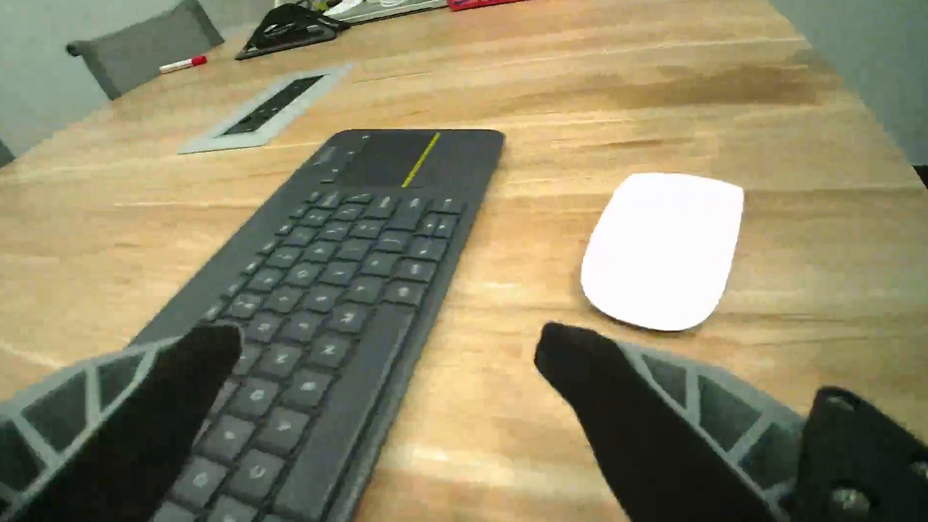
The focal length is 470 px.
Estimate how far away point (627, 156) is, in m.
0.290
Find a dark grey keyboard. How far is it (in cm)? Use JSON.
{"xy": [313, 300], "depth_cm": 21.7}
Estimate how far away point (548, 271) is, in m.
0.222
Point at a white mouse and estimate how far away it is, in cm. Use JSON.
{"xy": [661, 248], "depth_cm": 20.6}
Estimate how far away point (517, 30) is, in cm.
61.6
